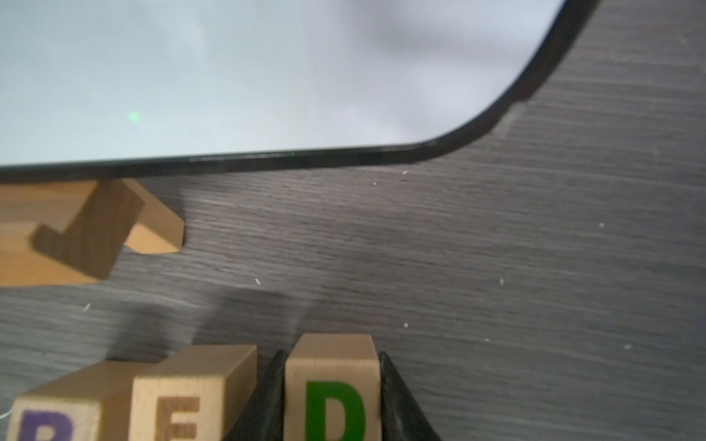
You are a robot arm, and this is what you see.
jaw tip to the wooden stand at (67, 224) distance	9.1 cm
